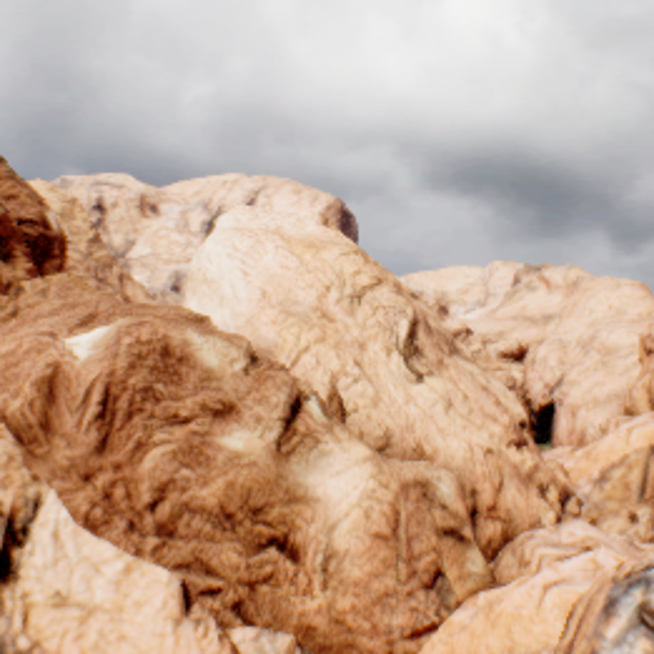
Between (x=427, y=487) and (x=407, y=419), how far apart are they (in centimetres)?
417

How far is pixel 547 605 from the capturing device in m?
28.3

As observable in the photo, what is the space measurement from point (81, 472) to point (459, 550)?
47.4ft

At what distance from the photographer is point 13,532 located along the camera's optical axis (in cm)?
2805

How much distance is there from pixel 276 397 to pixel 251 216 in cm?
2059

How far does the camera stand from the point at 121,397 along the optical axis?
29.5m

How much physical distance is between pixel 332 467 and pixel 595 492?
27.0m

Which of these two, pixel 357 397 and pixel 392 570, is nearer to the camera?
pixel 392 570

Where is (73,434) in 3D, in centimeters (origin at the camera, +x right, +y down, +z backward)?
(-842, 338, -2934)

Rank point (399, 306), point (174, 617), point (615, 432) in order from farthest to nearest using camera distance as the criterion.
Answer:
1. point (615, 432)
2. point (399, 306)
3. point (174, 617)

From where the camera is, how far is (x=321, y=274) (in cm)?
3969

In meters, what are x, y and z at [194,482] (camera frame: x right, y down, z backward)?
(-4.34, 5.02, -29.31)

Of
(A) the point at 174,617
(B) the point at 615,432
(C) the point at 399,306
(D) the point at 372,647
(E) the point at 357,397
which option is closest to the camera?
(A) the point at 174,617

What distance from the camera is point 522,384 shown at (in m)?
78.6

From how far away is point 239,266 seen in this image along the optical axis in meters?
41.6

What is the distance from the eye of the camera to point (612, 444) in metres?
57.9

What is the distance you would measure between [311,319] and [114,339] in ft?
37.1

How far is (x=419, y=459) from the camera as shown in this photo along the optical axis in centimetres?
3556

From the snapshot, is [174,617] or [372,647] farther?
[372,647]

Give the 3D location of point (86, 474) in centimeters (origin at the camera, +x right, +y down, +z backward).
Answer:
(-782, 463, -2895)

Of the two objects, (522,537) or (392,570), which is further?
(522,537)

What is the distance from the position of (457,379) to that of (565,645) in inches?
731

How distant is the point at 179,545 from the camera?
28.9 metres
